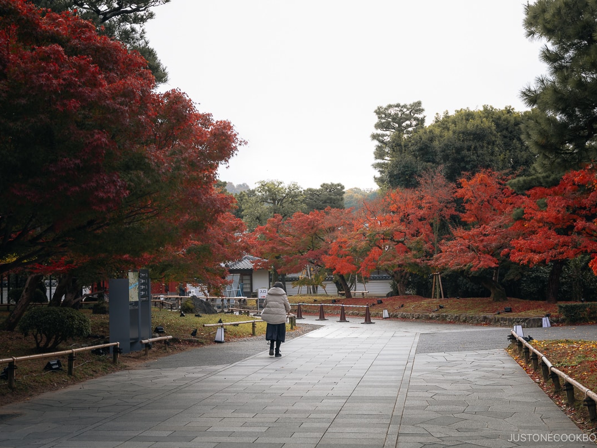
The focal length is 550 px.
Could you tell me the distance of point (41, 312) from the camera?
11.4m

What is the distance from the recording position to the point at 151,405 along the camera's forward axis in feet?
25.0

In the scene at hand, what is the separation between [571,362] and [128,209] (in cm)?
783

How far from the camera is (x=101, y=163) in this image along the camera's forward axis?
726cm

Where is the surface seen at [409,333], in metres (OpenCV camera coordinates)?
(3.75, 3.71, 18.63)

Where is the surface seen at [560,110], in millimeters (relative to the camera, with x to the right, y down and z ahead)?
(4376, -1903, 9151)

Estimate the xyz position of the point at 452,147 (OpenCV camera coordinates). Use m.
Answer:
(8.39, -4.19, 29.93)

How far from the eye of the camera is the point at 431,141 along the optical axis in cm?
3201

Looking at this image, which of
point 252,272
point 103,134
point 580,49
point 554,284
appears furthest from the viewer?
point 252,272

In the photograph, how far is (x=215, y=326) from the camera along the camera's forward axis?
16.8 metres

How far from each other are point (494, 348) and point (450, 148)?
18644mm

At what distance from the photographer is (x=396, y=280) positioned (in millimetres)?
33628

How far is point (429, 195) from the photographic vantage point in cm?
2712

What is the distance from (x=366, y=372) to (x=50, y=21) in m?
7.82

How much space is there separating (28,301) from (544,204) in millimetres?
17230

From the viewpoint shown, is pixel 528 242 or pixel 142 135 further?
pixel 528 242

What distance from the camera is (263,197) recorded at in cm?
4699

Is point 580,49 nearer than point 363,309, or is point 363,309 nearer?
point 580,49

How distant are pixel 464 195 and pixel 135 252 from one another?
18020mm

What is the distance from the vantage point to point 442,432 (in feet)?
19.2

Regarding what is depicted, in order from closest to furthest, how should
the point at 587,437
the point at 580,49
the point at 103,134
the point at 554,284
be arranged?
the point at 587,437 < the point at 103,134 < the point at 580,49 < the point at 554,284

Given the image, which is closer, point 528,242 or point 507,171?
point 528,242

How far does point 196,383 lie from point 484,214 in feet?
56.3
